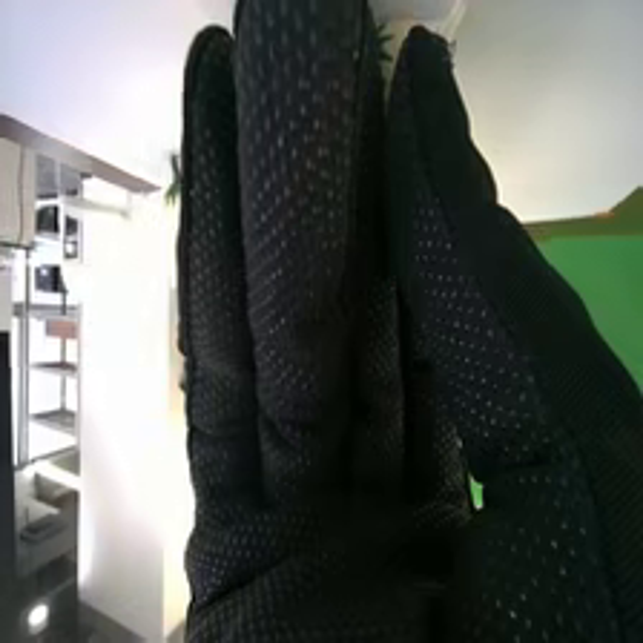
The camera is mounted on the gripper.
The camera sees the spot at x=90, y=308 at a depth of 2.9 m.
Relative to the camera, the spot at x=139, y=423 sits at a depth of 2.8 m.
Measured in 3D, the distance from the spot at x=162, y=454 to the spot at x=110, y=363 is 0.7 m.
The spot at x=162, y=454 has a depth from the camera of 2.7 m.
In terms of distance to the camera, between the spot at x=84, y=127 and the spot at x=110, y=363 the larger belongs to the spot at x=110, y=363.
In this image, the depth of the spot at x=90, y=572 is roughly 2.9 m.
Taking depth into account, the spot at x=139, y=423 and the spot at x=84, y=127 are 3.0 m apart.
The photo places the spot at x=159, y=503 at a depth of 2.7 m.
